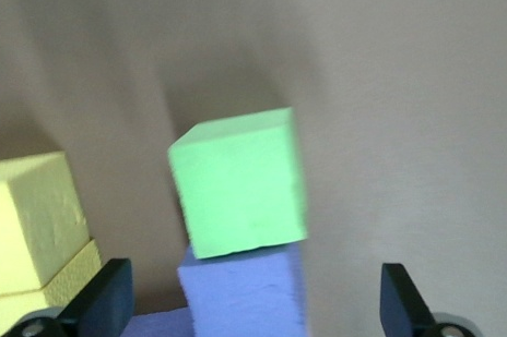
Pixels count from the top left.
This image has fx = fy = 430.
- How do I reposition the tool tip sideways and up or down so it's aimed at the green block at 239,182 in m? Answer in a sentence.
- In the wrist camera view, aligning the jaws with the green block at 239,182 takes a move of 0.011 m to the left and 0.032 m up.
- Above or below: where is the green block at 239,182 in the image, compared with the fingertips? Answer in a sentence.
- The green block at 239,182 appears above the fingertips in the image.
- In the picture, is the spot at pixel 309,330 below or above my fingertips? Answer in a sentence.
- In the picture, the spot at pixel 309,330 is below the fingertips.
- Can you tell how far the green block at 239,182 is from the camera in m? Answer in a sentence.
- The green block at 239,182 has a depth from the camera of 0.200 m.
